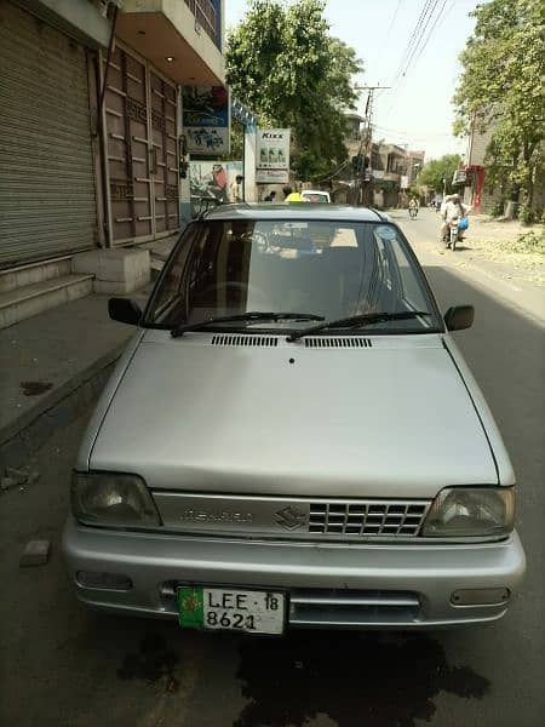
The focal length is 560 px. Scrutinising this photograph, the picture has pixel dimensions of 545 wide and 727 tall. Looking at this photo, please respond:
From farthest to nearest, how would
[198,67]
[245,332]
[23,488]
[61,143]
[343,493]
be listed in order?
[198,67] → [61,143] → [23,488] → [245,332] → [343,493]

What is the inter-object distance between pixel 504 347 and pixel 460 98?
25.1m

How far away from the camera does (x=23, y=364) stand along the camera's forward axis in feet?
16.3

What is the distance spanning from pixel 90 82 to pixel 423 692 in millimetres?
9657

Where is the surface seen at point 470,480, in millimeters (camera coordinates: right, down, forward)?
(658, 388, 1854)

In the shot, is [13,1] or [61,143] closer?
[13,1]

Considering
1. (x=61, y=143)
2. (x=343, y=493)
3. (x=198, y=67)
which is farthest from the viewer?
(x=198, y=67)

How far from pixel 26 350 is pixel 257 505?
168 inches

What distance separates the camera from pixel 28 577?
2.62 meters

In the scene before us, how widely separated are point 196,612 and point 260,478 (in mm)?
500

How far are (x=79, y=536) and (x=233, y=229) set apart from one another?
1.86 meters

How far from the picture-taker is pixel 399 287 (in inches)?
116

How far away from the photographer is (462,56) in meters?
27.9

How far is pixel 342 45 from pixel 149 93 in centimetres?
3660

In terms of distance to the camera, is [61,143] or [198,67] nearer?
[61,143]

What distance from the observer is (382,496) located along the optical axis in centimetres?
180

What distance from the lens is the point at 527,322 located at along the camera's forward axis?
7938mm

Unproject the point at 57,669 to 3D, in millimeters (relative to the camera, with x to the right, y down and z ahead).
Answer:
(-806, 1147, 2094)

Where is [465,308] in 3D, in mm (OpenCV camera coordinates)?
(1035, -295, 2990)

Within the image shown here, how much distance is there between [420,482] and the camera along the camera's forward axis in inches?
71.6

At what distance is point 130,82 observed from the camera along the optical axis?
11156 millimetres

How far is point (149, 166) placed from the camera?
12.5 meters

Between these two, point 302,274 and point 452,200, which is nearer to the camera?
point 302,274
